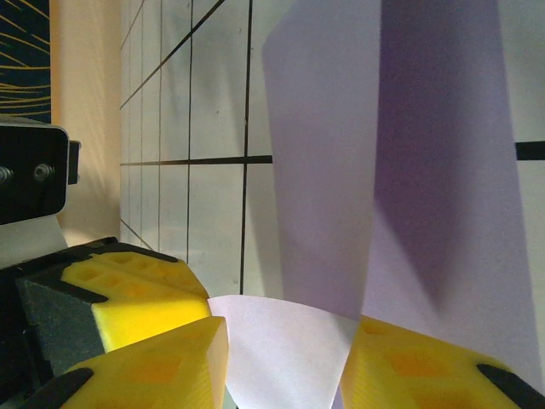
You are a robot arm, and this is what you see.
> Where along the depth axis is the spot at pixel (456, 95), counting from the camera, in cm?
Depth: 8.4 centimeters.
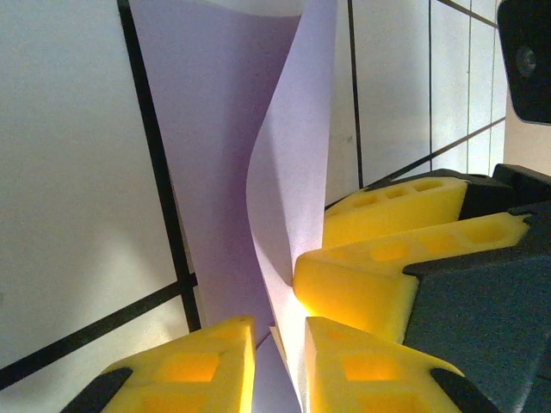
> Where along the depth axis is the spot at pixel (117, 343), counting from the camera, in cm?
Depth: 7.9 centimeters.
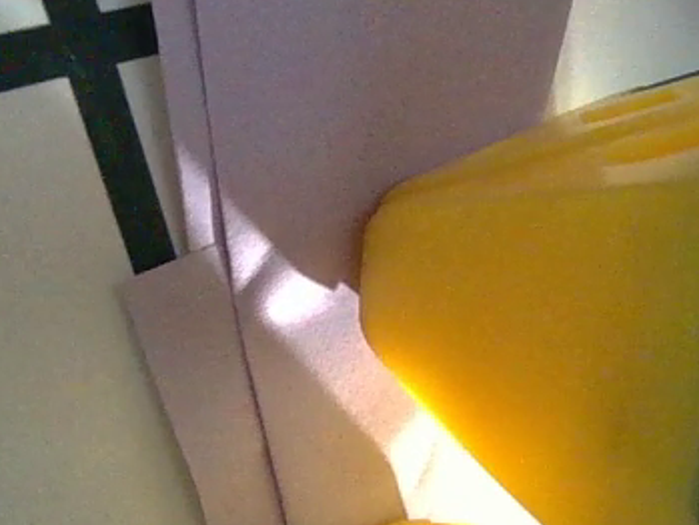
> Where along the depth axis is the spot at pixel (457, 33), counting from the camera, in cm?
Depth: 8.3 centimeters.
